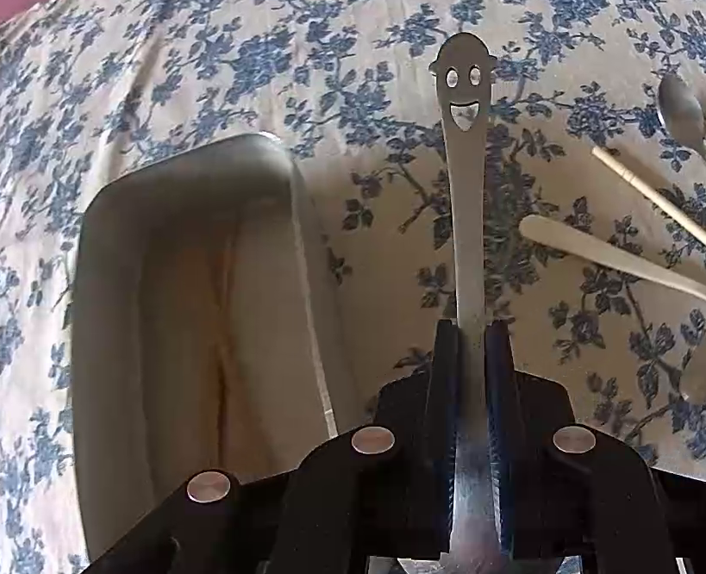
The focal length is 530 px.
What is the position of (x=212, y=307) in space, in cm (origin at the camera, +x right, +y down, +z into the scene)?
(-7.4, 1.2, 27.3)

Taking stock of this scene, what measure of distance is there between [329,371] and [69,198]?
264 mm

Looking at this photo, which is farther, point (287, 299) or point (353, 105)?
point (353, 105)

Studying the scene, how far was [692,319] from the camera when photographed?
207 mm

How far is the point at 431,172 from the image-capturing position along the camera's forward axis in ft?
0.90

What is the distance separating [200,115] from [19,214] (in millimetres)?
172

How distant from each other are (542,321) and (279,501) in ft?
0.58

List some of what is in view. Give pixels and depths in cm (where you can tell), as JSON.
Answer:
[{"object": "grey metal tray", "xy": [197, 308], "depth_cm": 27.5}, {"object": "steel spoon", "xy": [465, 170]}]

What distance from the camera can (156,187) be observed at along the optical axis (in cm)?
26.4

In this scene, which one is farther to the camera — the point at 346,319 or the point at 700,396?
the point at 346,319

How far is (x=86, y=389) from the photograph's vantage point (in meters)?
0.22

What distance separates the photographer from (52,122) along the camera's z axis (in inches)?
15.44

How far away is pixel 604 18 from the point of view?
293 mm

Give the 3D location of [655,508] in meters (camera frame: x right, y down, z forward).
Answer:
(0.039, 0.033, 0.061)

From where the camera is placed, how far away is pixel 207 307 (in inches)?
10.79

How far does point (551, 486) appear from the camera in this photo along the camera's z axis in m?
0.07

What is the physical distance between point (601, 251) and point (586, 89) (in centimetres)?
11.3

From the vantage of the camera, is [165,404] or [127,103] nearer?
[165,404]
